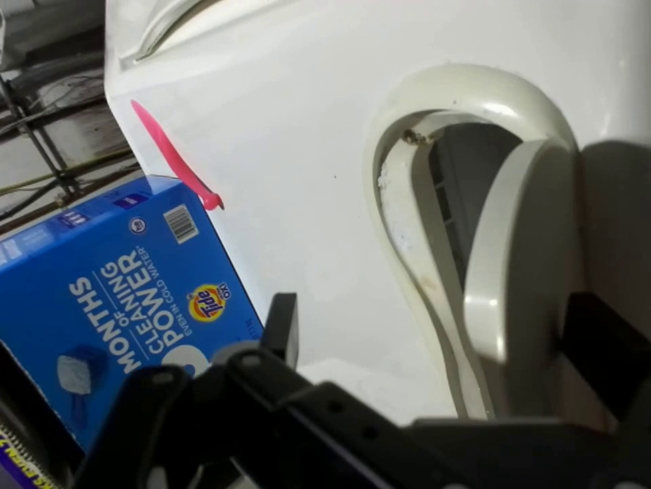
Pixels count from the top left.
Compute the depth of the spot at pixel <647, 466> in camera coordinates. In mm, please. 73
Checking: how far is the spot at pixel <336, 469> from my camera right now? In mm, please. 85
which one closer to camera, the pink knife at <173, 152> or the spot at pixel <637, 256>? spot at pixel <637, 256>
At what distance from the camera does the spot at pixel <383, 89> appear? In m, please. 0.266
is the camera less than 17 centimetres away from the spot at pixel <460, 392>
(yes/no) No
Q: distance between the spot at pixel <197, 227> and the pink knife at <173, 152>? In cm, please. 9.4
